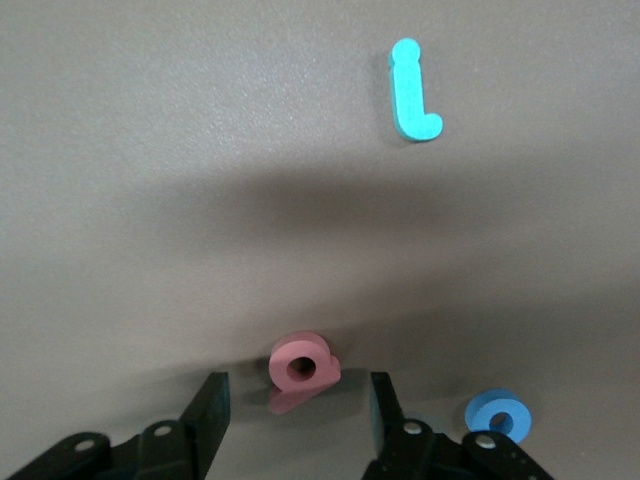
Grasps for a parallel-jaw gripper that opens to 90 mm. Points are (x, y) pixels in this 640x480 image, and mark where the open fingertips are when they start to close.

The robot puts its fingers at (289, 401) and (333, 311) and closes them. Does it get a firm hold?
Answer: No

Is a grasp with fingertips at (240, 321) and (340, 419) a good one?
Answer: Yes

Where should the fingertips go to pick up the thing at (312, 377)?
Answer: [[257, 323], [327, 411]]

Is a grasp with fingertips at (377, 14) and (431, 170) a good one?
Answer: Yes

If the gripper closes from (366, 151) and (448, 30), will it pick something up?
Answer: No

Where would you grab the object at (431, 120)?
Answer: [[358, 114], [453, 76]]

